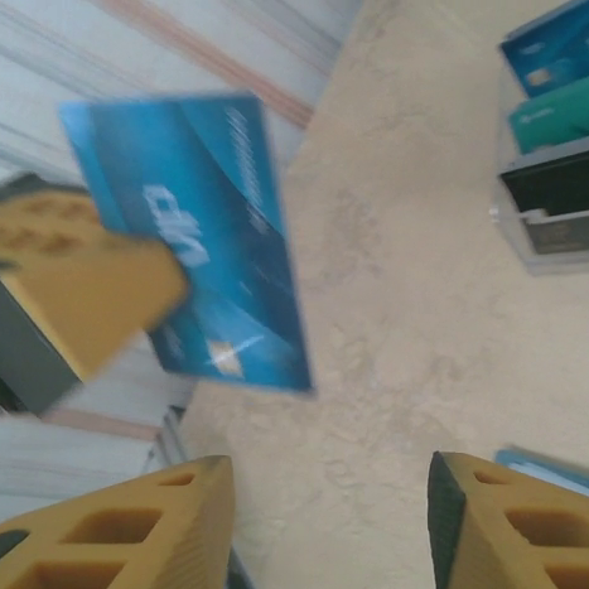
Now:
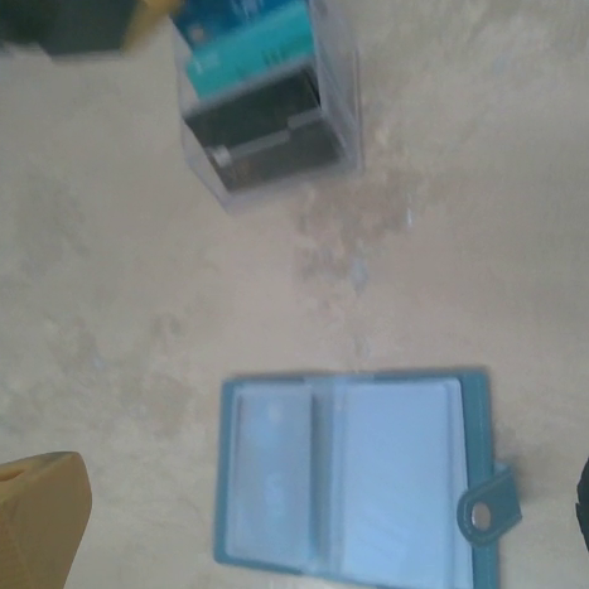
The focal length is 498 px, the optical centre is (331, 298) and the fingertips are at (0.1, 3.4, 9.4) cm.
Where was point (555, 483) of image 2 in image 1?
out of view
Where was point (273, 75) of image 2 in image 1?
out of view
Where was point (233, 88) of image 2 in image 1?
[567, 148]
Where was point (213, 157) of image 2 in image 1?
[526, 217]
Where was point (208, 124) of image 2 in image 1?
[528, 183]
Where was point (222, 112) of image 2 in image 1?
[548, 174]
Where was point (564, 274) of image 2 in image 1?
out of view
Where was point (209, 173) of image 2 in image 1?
[517, 230]
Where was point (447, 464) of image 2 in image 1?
out of view
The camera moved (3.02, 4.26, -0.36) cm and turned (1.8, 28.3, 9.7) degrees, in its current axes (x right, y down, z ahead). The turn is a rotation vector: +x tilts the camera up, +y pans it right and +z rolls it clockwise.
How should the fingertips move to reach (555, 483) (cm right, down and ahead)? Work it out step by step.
Same point in image 1: out of view, so can't triangulate
Estimated depth ≈ 21.8 cm
Right of the camera = (x - centre x) · depth / focal length = (555 - 331) · 21.8 / 498 = 9.8 cm
Down from the camera = (y - centre y) · depth / focal length = (483 - 298) · 21.8 / 498 = 8.1 cm
From the fingertips = (right, down, depth) - fingertips = (9.8, 8.1, 21.8) - (0.1, 3.4, 9.4) = (9.7, 4.7, 12.4) cm
Would closing now pinch that exact spot? no
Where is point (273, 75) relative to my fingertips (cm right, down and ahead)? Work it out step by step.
Same point in image 1: out of view, so can't triangulate
Estimated depth ≈ 27.9 cm
Right of the camera = (x - centre x) · depth / focal length = (273 - 331) · 27.9 / 498 = -3.2 cm
Down from the camera = (y - centre y) · depth / focal length = (75 - 298) · 27.9 / 498 = -12.5 cm
From the fingertips = (right, down, depth) - fingertips = (-3.2, -12.5, 27.9) - (0.1, 3.4, 9.4) = (-3.3, -15.9, 18.5) cm
Would closing now pinch that exact spot? no
